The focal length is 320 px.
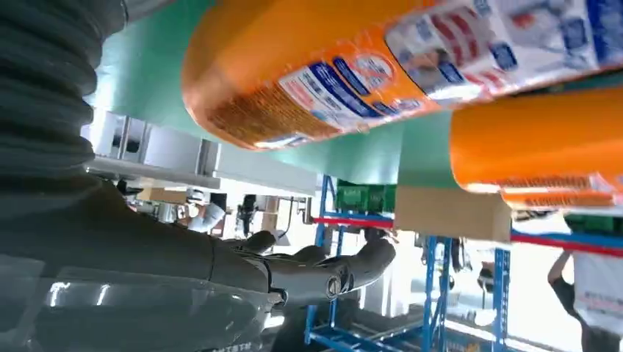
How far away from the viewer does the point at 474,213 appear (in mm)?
660

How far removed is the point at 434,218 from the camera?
27.96 inches

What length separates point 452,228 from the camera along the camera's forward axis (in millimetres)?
685
